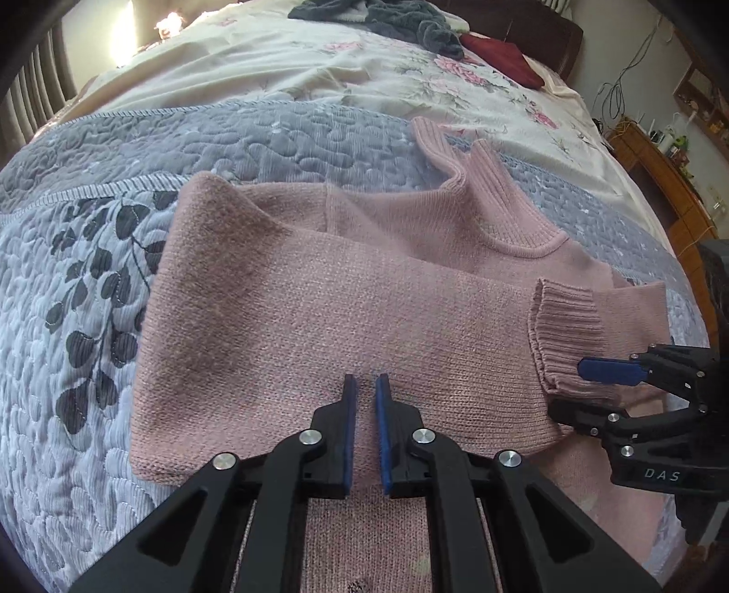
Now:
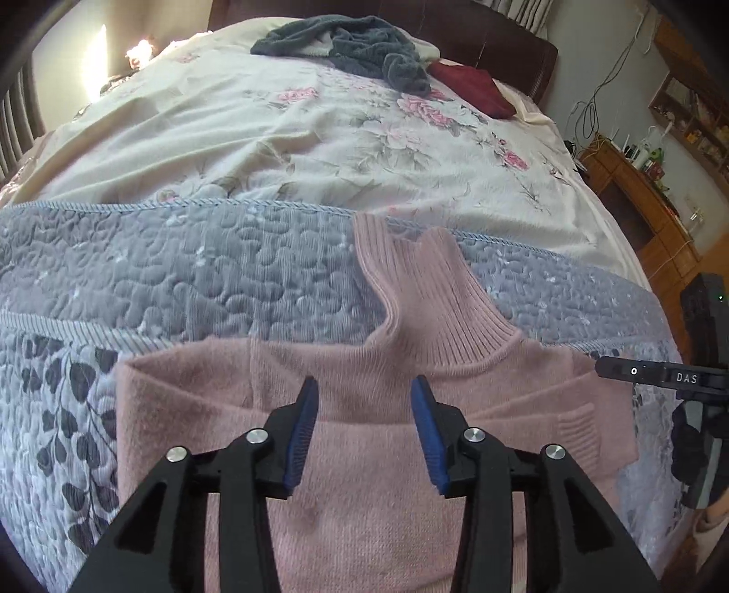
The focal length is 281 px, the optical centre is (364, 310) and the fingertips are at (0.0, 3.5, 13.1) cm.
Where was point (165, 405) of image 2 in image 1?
[236, 209]
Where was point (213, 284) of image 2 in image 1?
[287, 147]
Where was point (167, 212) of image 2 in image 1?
[236, 107]
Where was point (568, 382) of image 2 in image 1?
[613, 290]
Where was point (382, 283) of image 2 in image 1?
[445, 157]
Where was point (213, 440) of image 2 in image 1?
[280, 255]
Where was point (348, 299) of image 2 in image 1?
[412, 178]
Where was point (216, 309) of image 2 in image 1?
[290, 165]
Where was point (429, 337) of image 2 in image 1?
[488, 216]
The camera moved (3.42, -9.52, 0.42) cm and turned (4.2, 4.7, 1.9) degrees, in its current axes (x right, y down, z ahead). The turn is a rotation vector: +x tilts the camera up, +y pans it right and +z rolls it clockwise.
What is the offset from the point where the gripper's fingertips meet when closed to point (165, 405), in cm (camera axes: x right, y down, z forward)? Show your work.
In image 1: (236, 209)
Lens distortion: too large to triangulate
Estimated depth ~ 12.3 cm
Right of the camera ~ -11.3 cm
Down from the camera ~ 5.4 cm
From the fingertips = (right, down, depth) - fingertips = (-11.3, 5.4, 12.3) - (0.0, 3.5, 13.1) = (-11.3, 1.9, -0.8) cm
Between the fingers? no
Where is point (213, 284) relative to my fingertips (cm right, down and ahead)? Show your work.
In image 1: (287, 147)
Lens distortion: too large to triangulate
Estimated depth ~ 19.3 cm
Right of the camera ~ -11.7 cm
Down from the camera ~ -2.0 cm
From the fingertips = (right, down, depth) - fingertips = (-11.7, -2.0, 19.3) - (0.0, 3.5, 13.1) = (-11.7, -5.5, 6.2) cm
Between the fingers? no
